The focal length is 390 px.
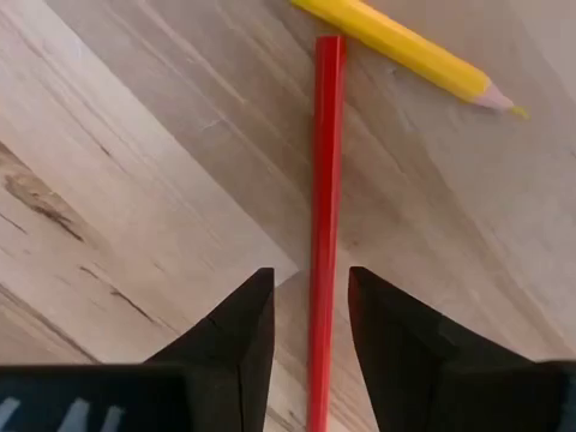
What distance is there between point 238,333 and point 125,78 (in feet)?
0.272

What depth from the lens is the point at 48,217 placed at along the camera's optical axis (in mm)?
129

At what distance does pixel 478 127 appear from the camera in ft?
0.342

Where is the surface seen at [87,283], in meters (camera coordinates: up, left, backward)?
(-0.024, 0.072, -0.137)

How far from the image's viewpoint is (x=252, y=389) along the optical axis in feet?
0.219

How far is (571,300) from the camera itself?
4.65 inches

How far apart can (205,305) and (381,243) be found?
63 mm

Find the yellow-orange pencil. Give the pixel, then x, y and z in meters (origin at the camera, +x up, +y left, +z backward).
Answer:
[407,52], at (0.040, -0.029, -0.096)

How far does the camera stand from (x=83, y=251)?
132 millimetres

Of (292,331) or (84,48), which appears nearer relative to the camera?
(84,48)

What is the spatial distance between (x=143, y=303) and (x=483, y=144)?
4.71 inches

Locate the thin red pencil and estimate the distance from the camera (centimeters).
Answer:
[327,204], 11.4 centimeters

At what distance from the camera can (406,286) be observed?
0.123 metres

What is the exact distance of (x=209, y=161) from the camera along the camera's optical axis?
0.116 m

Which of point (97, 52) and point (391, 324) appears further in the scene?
point (97, 52)

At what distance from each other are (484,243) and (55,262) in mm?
142

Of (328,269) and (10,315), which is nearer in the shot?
(328,269)

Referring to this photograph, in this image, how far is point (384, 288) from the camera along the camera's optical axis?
0.090m

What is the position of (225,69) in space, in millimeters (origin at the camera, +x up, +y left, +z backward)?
(40, 17, -106)
